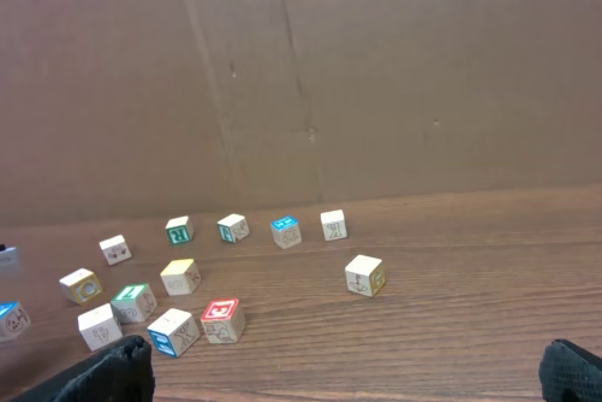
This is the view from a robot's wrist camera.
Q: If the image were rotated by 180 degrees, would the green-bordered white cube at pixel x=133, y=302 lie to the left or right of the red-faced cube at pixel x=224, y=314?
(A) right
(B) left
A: A
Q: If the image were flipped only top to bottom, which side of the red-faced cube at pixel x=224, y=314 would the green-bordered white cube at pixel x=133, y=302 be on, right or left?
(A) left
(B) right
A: A
